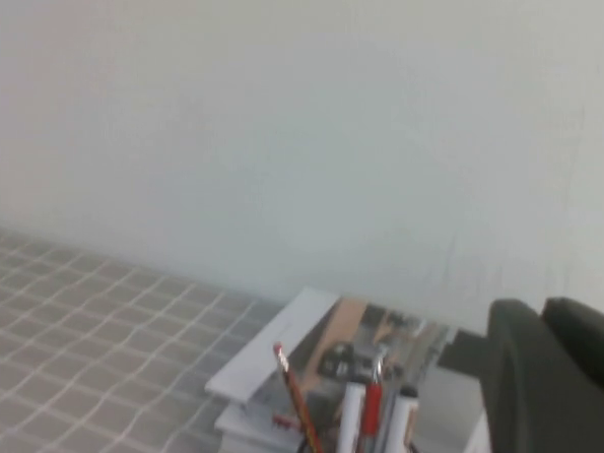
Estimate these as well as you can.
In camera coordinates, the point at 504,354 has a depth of 10.1 cm.
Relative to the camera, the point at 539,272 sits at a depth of 64.7 cm.
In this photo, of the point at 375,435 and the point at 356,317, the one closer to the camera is the point at 375,435.
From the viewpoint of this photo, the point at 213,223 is 81.5 cm away.
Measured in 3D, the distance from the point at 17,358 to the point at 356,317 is 38.9 cm.
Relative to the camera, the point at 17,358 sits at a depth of 70.4 cm.
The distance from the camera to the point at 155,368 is 69.1 cm.
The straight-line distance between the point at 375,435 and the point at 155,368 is 31.4 cm.
